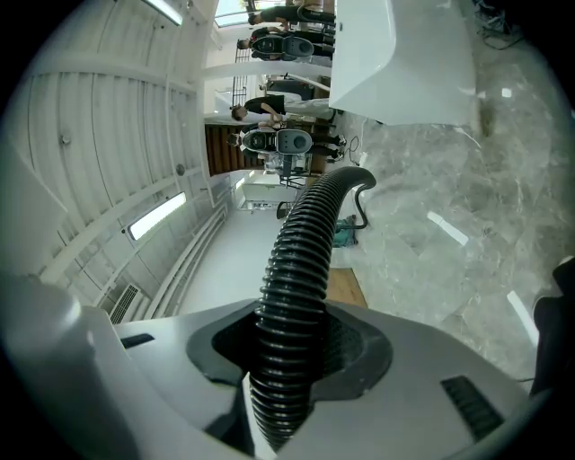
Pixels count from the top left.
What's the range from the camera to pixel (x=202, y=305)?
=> 180 centimeters
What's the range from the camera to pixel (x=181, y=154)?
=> 201 centimeters
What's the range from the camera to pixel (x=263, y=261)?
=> 267 centimeters
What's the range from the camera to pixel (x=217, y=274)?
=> 232 centimeters
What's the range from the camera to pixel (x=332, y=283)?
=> 134 centimeters
